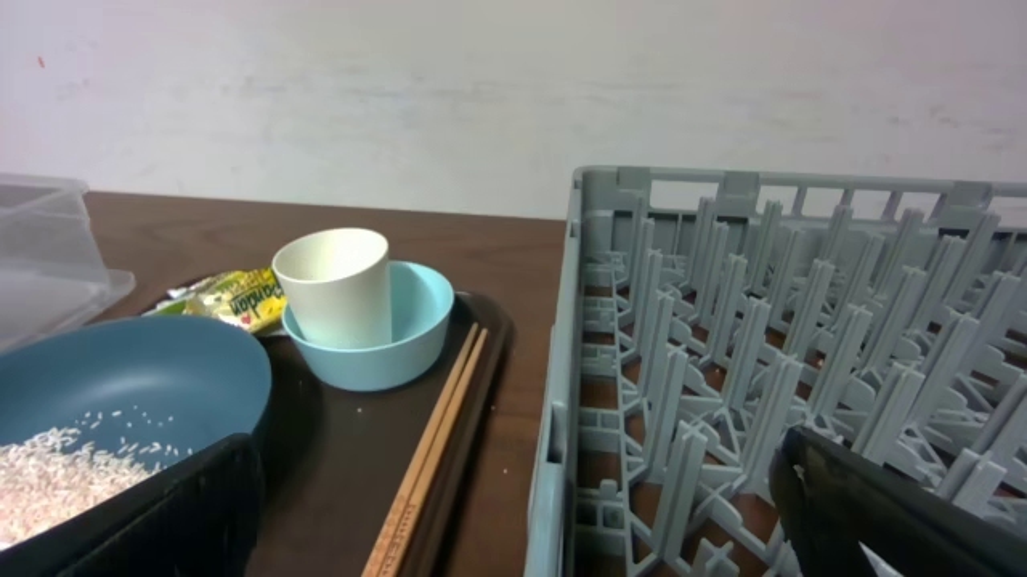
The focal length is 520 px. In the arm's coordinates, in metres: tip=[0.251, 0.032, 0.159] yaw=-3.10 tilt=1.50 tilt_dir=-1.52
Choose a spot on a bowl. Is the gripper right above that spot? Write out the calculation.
Bowl: pixel (379, 367)
Going straight down, the gripper lands: below the image
Gap right in the image ~ -0.090 m
Gap up in the image ~ 0.205 m
Image right, in the arm's axes = (cos(yaw), sin(yaw)) = (cos(-3.10), sin(-3.10)) = (-0.999, -0.042)
Image up, in the arm's axes = (-sin(yaw), cos(yaw)) = (0.042, -0.999)
Move = gap right * image right + gap up * image up = -0.090 * (-0.999, -0.042) + 0.205 * (0.042, -0.999) = (0.099, -0.201) m
New position = tip + move = (0.251, 0.032) + (0.099, -0.201) = (0.350, -0.169) m
Distance to move = sqrt(0.099**2 + (-0.201)**2) = 0.224 m
Lined up (within 0.02 m)? 0.224 >= 0.02, so no
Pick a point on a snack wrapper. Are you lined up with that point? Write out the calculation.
Snack wrapper: pixel (236, 297)
Going straight down, the gripper lands: below the image
Gap right in the image ~ -0.210 m
Gap up in the image ~ 0.269 m
Image right, in the arm's axes = (cos(yaw), sin(yaw)) = (cos(-3.10), sin(-3.10)) = (-0.999, -0.042)
Image up, in the arm's axes = (-sin(yaw), cos(yaw)) = (0.042, -0.999)
Move = gap right * image right + gap up * image up = -0.210 * (-0.999, -0.042) + 0.269 * (0.042, -0.999) = (0.221, -0.260) m
New position = tip + move = (0.251, 0.032) + (0.221, -0.260) = (0.472, -0.228) m
Distance to move = sqrt(0.221**2 + (-0.260)**2) = 0.341 m
Lined up (within 0.02 m)? 0.341 >= 0.02, so no
